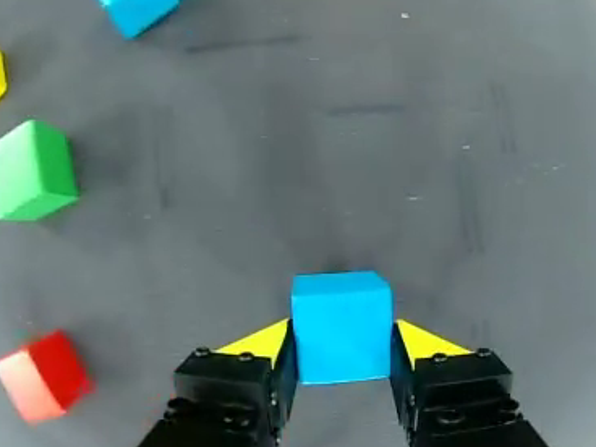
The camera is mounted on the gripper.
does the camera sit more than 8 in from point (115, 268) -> No
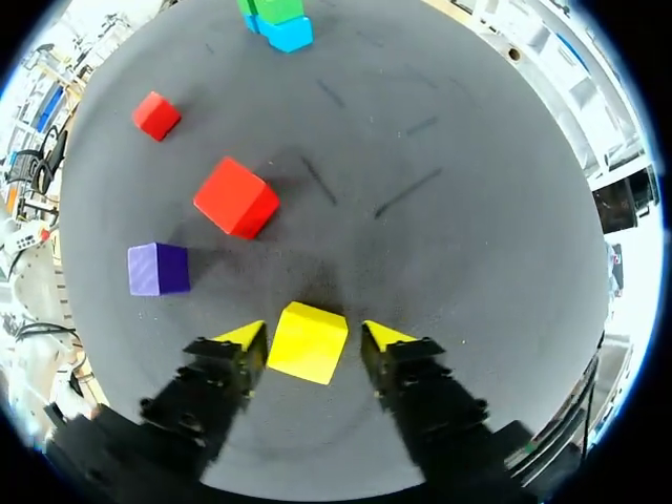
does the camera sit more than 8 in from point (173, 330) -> No
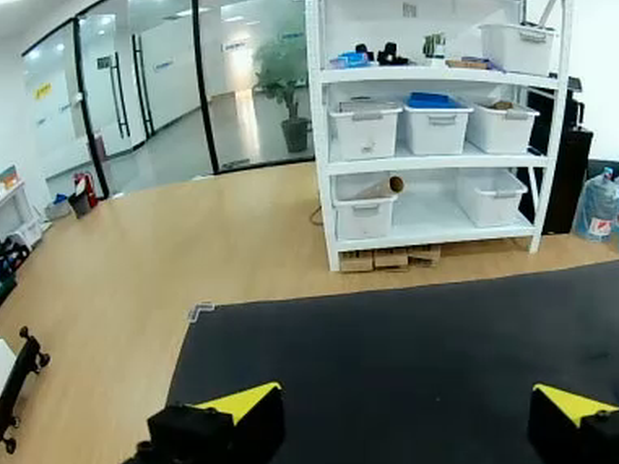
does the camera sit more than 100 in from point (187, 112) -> Yes
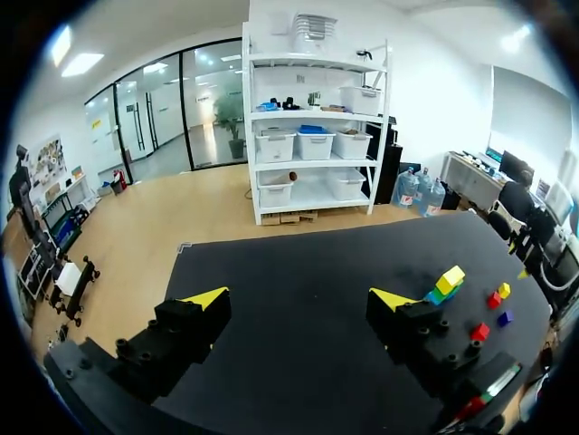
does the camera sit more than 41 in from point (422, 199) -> Yes
